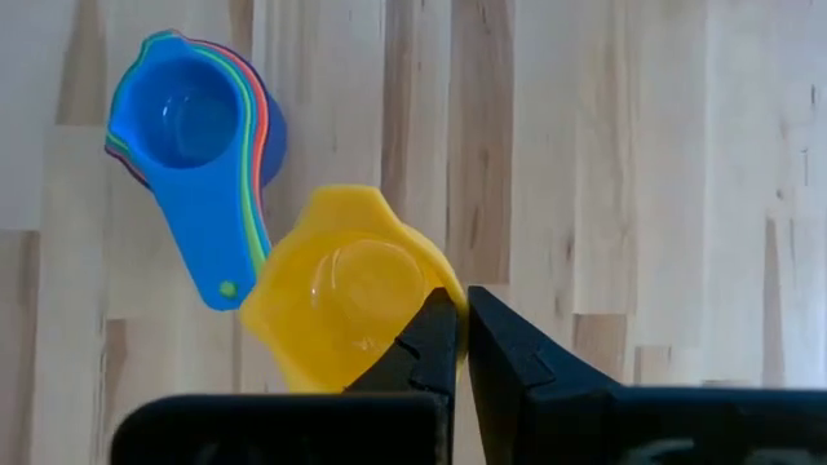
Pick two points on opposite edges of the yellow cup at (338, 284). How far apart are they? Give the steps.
Physical size ≈ 5.1 cm
Edges: (254, 335), (421, 234)
Size in the image = sqrt((421 - 254)^2 + (335 - 234)^2) = 195 px
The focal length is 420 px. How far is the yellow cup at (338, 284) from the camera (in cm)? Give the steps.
Depth = focal length * physical size / size in the image = 420 * 5.1 / 195 = 11.0 cm
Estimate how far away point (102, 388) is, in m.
0.272
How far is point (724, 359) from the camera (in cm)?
28.7
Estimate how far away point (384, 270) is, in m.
0.116
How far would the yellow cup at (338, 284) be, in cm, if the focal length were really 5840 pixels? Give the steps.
Depth = focal length * physical size / size in the image = 5840 * 5.1 / 195 = 152.7 cm
